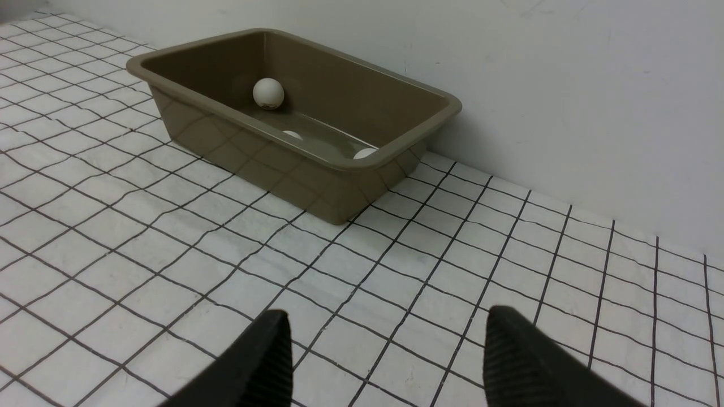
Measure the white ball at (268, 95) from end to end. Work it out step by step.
True size ≈ 3.9 cm
Edges: (268, 78), (268, 109)
Apparent size = 109 − 78 = 31 px
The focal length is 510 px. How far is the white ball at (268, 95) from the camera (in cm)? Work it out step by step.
Distance = focal length × true size ÷ apparent size = 510 × 3.9 ÷ 31 = 64.2 cm
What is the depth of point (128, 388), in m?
0.336
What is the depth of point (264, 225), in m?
0.488
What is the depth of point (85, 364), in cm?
34.6
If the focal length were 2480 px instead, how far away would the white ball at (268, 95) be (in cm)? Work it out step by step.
Distance = focal length × true size ÷ apparent size = 2480 × 3.9 ÷ 31 = 312.0 cm
